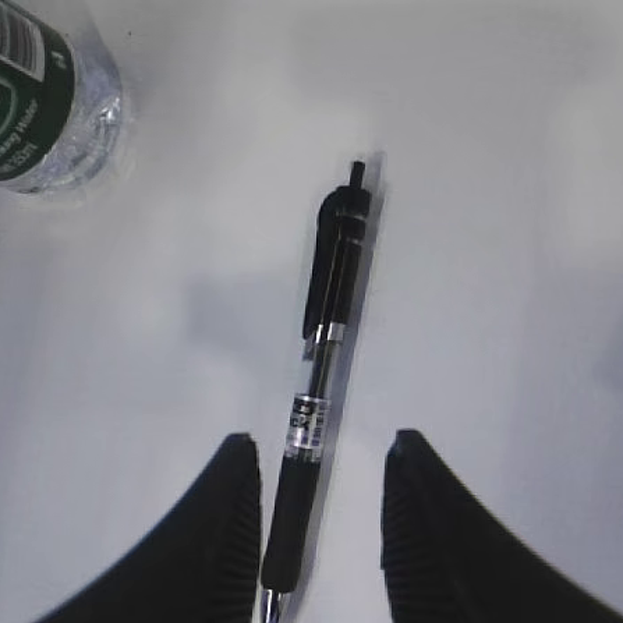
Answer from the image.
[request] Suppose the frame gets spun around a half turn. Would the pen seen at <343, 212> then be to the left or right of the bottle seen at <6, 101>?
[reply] left
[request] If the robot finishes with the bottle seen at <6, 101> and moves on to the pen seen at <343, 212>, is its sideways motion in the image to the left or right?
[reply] right
